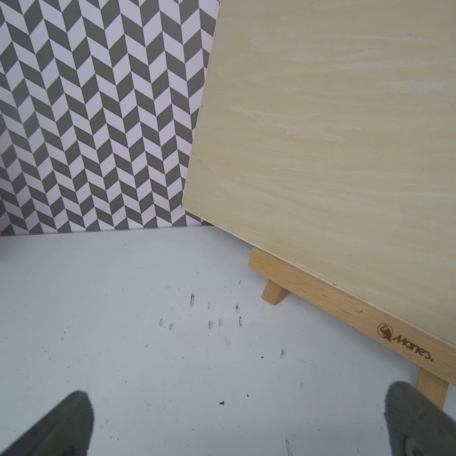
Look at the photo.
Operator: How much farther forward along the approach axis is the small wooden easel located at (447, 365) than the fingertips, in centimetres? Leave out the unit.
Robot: 8.4
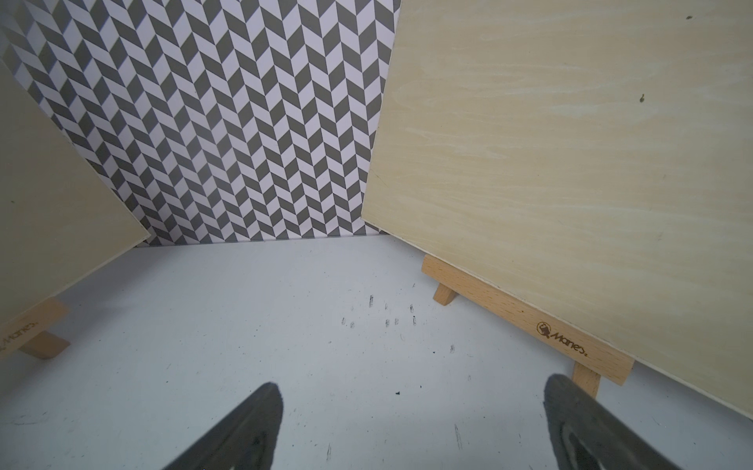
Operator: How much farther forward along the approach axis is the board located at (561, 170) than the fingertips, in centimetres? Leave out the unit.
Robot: 15.3
